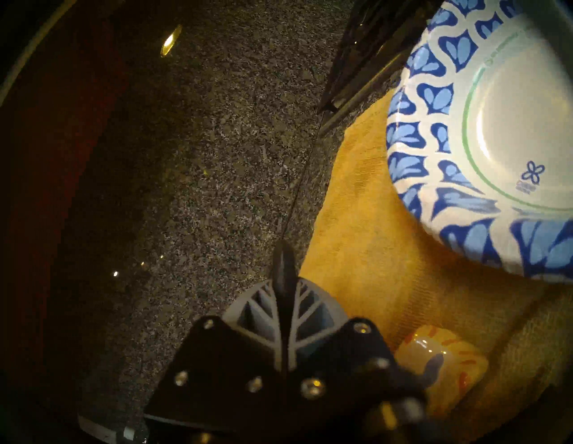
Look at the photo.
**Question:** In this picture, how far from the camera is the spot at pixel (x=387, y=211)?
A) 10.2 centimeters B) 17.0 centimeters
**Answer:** B) 17.0 centimeters

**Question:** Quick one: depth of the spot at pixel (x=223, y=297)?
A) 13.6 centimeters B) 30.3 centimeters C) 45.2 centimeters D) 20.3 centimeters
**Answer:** C) 45.2 centimeters

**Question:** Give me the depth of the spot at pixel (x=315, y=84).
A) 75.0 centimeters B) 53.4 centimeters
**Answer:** B) 53.4 centimeters

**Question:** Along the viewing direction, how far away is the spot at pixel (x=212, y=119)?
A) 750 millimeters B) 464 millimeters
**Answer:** B) 464 millimeters

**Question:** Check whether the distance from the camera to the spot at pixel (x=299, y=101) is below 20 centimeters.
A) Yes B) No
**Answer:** B) No

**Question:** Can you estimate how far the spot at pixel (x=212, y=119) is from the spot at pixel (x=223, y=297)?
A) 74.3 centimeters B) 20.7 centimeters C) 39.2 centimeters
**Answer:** C) 39.2 centimeters

